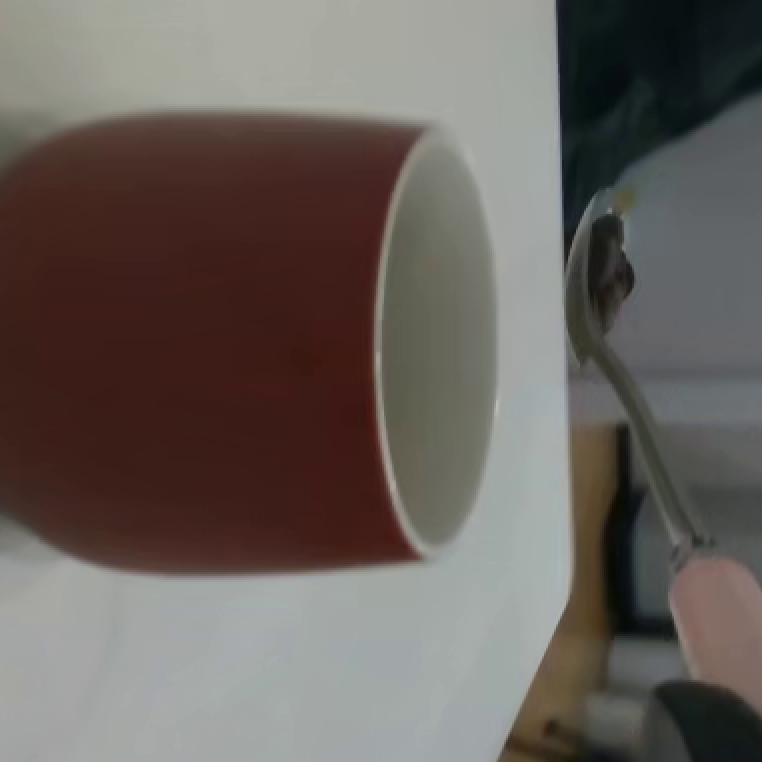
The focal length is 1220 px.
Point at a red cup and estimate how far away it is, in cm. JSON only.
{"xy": [217, 341], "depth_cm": 20.4}
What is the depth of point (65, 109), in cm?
27.0
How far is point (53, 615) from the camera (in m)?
0.277
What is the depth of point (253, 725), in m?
0.376
